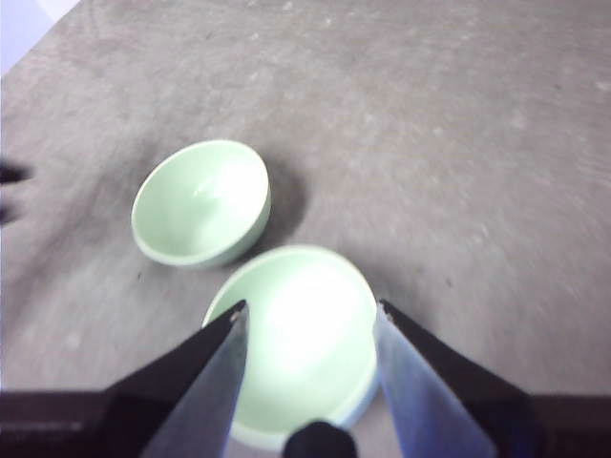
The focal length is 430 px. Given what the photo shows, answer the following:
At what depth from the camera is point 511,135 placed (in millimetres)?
415

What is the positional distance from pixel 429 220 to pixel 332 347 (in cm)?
14.3

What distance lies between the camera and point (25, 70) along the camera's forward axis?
2.321 feet

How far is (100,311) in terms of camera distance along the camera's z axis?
430mm

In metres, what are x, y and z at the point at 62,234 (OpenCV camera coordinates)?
(-0.288, 0.008, 0.497)

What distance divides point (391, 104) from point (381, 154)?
0.225 feet

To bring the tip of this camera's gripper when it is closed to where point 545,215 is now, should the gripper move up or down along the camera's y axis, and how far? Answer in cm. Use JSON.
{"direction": "up", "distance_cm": 3.6}

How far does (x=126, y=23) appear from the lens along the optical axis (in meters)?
0.703

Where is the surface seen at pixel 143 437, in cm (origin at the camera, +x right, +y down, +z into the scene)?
(-2.6, 3.2, 6.6)

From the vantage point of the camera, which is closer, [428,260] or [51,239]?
[428,260]

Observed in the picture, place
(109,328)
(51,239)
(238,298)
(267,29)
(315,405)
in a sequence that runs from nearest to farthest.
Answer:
(315,405) → (238,298) → (109,328) → (51,239) → (267,29)

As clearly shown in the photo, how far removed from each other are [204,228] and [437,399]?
1.269 ft

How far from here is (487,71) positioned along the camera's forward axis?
18.24 inches

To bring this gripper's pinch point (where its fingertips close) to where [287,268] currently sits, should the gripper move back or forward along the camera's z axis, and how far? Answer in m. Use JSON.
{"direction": "forward", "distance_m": 0.224}

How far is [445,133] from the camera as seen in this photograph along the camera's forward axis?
1.430 feet

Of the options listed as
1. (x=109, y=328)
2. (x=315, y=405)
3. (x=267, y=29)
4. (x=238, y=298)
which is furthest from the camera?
(x=267, y=29)

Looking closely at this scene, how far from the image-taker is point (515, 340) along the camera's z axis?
0.324 m

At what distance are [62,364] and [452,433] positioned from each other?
0.431 metres

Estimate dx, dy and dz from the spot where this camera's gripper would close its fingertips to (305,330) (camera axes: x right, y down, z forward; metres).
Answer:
(-0.006, 0.061, 0.230)

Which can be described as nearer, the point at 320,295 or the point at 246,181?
the point at 320,295

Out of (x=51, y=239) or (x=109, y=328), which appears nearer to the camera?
(x=109, y=328)

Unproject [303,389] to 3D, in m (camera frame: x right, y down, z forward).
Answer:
(-0.008, 0.127, 0.338)

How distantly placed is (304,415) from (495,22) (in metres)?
0.468

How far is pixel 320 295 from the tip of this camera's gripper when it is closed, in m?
0.230

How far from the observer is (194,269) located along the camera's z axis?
41.7cm

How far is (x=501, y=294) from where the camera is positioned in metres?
0.343

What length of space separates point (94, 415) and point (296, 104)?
19.22 inches
